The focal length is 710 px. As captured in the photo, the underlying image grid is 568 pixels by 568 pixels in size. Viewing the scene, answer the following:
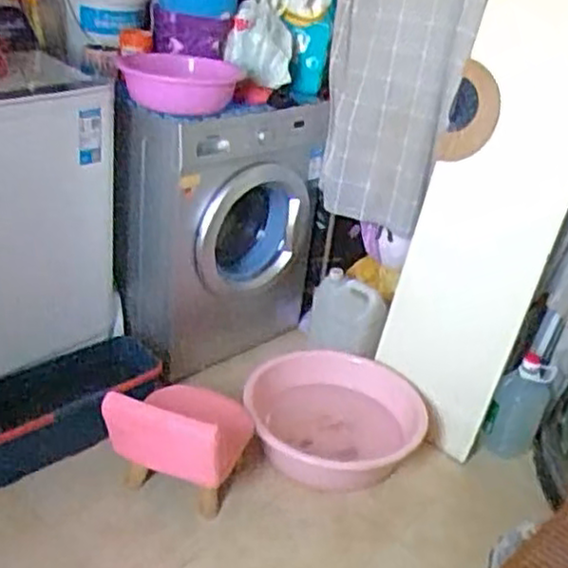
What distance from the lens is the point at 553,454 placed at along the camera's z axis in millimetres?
2076

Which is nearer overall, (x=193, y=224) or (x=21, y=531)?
(x=21, y=531)

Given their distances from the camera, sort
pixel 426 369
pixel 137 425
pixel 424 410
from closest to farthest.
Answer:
pixel 137 425
pixel 424 410
pixel 426 369

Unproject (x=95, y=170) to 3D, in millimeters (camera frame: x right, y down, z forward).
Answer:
(-484, -291, 1819)

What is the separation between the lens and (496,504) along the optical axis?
182.9 centimetres

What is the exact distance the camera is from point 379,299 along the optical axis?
2.17 meters

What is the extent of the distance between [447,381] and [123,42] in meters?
1.31

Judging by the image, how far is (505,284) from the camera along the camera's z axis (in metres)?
2.02

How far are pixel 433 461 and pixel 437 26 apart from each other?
1.20m

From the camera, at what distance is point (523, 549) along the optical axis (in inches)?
46.34

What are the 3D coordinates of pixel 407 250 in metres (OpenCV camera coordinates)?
(0.377, -0.103, 2.190)

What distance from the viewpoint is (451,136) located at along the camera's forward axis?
1948mm

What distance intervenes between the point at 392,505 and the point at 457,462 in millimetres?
262

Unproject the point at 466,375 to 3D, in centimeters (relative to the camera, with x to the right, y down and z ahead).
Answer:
(52.6, 26.4, 205.6)

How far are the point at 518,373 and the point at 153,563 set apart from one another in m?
1.09

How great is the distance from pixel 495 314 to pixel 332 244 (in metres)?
0.56

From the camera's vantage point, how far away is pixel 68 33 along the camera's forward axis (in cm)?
197.8

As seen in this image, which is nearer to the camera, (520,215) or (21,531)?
(21,531)

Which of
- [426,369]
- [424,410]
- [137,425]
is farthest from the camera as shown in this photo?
[426,369]

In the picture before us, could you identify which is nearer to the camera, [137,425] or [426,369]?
[137,425]

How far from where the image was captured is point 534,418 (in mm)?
2038

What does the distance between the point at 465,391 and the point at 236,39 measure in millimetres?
1165

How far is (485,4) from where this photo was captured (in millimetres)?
1750
